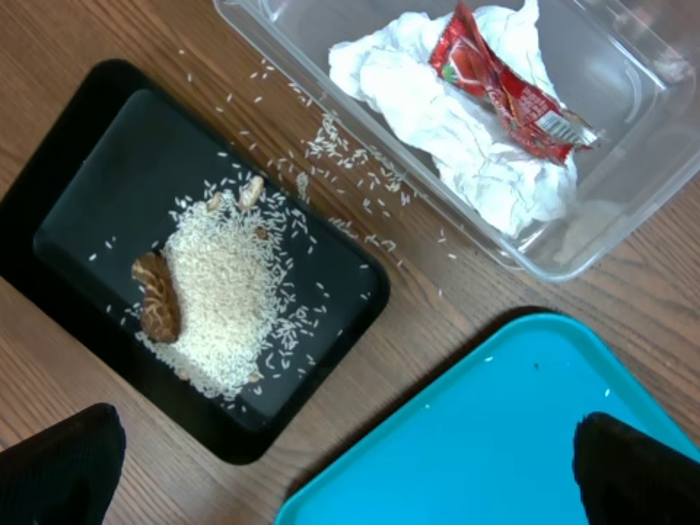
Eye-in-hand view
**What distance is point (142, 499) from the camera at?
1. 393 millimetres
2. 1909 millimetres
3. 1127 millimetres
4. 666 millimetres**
1

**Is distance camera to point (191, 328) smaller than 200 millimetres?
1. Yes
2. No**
2

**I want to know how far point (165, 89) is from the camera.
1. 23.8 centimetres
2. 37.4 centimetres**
2

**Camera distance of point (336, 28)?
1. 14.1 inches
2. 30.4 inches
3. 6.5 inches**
1

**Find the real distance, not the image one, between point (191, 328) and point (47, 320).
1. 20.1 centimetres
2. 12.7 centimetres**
2

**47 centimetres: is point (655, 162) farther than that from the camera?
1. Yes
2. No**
2

